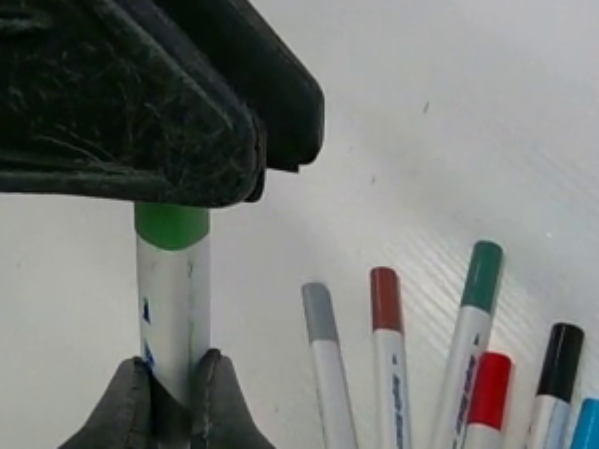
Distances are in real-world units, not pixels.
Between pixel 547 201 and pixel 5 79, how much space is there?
0.28 meters

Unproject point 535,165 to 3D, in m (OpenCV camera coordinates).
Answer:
(0.102, -0.025, 0.359)

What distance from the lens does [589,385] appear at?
0.31m

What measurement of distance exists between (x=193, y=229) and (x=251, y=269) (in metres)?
0.27

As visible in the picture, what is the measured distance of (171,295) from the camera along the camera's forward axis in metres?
0.13

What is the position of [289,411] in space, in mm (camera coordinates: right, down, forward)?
(-5, 85, 359)

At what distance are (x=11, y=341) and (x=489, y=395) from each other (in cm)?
28.0

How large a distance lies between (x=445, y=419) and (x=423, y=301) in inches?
2.18

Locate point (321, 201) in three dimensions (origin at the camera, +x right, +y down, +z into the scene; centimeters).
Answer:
(1.0, -1.1, 39.9)

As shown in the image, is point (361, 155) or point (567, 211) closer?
point (567, 211)

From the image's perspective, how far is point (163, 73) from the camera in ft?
0.35

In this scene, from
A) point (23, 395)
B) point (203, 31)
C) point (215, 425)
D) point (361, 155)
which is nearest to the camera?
point (215, 425)

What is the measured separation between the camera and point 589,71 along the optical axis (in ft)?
1.21

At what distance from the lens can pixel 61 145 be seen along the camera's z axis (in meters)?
0.11

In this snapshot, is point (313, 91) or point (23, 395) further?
point (23, 395)

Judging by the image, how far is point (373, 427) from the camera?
13.34 inches

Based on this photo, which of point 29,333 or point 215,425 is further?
point 29,333

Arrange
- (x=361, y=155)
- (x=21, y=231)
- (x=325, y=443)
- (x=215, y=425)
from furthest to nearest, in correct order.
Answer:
(x=21, y=231), (x=361, y=155), (x=325, y=443), (x=215, y=425)

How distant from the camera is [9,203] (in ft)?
1.65

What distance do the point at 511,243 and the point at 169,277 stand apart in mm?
246

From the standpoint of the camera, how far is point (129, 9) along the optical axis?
0.11 meters

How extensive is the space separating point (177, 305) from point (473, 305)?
228 mm

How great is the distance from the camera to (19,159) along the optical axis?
116 millimetres
